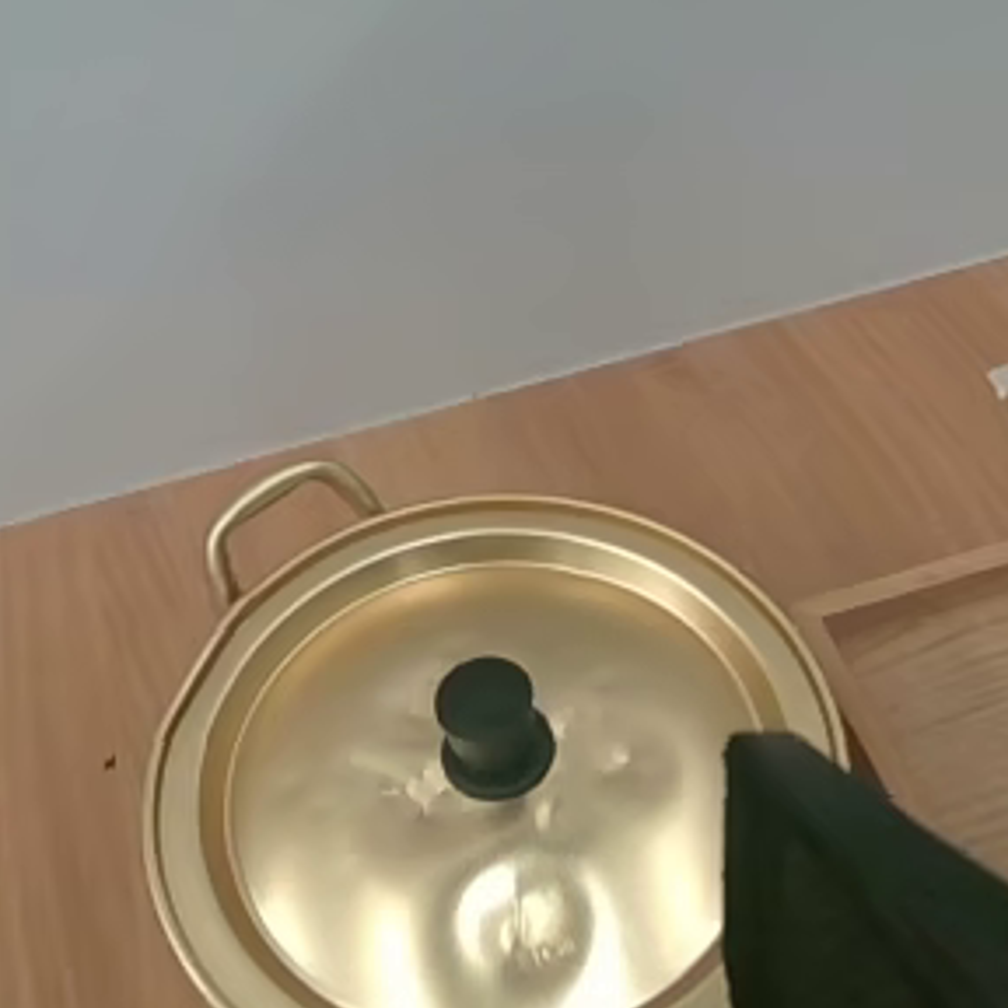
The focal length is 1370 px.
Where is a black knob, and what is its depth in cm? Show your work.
Location: (484, 698)
Edges: (475, 659), (509, 795)
Apparent size = √((509 - 475)² + (795 - 659)²) = 140 px
True size ≈ 3.3 cm
Depth = focal length · true size / apparent size = 1370 · 3.3 / 140 = 32.3 cm
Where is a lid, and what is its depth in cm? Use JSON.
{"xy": [439, 775], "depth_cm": 32.8}
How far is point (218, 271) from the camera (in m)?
0.46
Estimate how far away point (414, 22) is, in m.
0.41
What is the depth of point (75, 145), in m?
0.41
